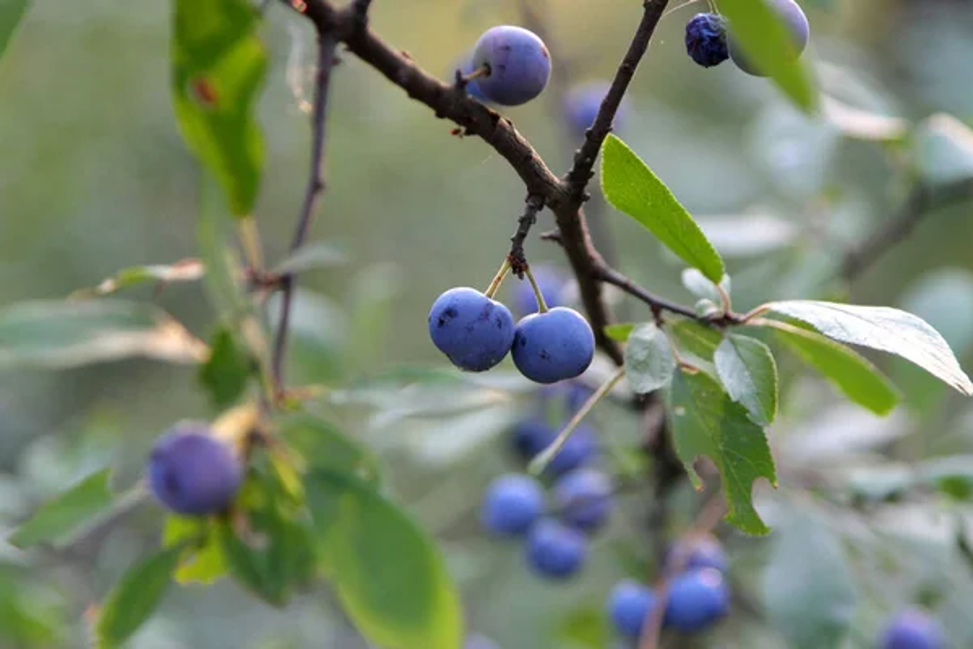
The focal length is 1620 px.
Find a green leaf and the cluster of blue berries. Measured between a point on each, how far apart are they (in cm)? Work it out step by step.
Green leaf: pixel (720, 443), depth ~ 21.5 cm
Cluster of blue berries: pixel (524, 339), depth ~ 20.9 cm
Difference in the image plane ~ 2.9 cm
Depth difference = 21.5 - 20.9 = 0.6 cm
Total distance = sqrt(difference in the image plane**2 + depth difference**2) = sqrt(2.9**2 + 0.6**2) = 3.0 cm
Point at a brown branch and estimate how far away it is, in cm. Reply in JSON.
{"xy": [310, 192], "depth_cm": 26.0}
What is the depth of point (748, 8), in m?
0.16
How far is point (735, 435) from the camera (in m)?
0.21
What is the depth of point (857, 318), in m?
0.21
